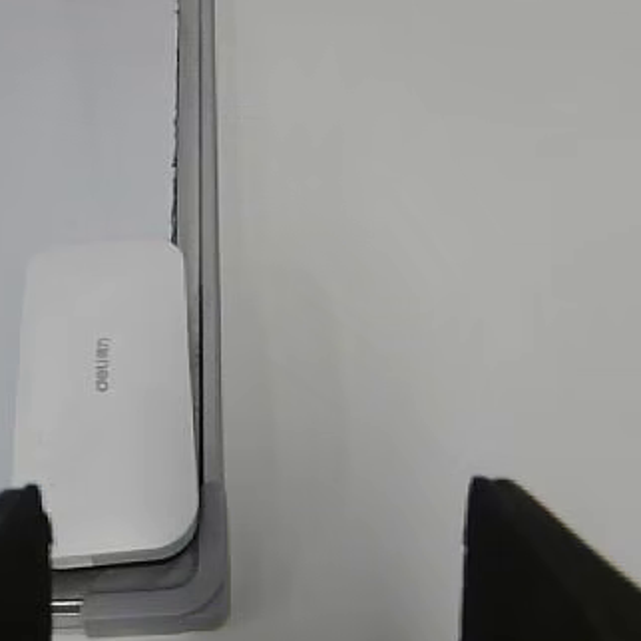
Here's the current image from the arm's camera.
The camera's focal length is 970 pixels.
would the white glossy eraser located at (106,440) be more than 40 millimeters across Yes.
